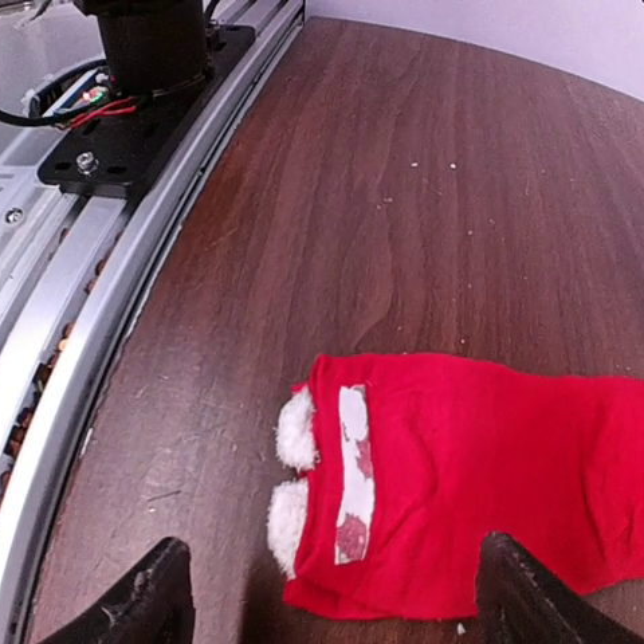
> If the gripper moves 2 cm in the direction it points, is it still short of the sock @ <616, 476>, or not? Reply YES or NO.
YES
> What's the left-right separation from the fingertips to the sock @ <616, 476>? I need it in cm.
right 10.0 cm
